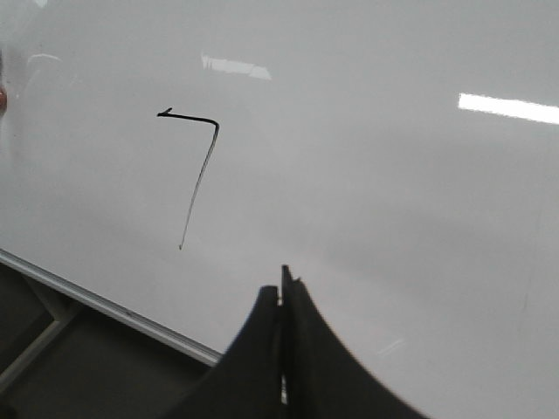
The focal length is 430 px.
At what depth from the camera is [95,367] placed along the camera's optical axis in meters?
1.228

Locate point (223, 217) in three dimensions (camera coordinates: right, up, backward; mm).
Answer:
(-52, -18, -415)

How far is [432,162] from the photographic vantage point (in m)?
0.322

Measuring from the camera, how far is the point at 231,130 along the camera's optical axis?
1.295ft

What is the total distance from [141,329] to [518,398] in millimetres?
378

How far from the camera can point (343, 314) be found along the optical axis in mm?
374

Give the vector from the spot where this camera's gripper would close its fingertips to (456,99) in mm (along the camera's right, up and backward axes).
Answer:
(125, 103, -192)

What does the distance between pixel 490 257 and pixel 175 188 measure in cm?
28.9

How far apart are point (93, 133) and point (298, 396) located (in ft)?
1.504

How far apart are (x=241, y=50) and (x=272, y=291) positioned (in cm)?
31.3

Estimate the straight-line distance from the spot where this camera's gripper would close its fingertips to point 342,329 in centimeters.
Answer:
27.8

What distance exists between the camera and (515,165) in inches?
11.77

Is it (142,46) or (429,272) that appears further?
(142,46)

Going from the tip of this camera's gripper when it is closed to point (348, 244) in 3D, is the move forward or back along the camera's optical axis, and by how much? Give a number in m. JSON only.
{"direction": "forward", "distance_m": 0.245}

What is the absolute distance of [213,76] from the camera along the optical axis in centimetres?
39.5

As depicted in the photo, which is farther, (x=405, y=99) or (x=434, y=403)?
(x=434, y=403)

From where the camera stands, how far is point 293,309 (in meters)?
0.096

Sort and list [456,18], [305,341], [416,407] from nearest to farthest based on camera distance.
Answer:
[305,341], [456,18], [416,407]

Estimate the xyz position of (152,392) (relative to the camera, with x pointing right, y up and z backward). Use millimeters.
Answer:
(-335, -520, -1169)

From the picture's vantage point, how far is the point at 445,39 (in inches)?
12.05

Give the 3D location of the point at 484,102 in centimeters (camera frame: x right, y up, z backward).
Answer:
(14.4, 6.7, -30.1)

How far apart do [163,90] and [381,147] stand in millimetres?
220

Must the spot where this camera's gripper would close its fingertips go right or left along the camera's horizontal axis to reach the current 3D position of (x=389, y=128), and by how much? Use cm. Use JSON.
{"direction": "right", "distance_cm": 8.3}

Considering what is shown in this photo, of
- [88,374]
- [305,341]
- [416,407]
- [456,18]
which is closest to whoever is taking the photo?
[305,341]

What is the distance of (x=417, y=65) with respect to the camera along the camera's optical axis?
31.6 cm

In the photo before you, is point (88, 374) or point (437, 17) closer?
point (437, 17)

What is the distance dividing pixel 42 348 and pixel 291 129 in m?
1.181
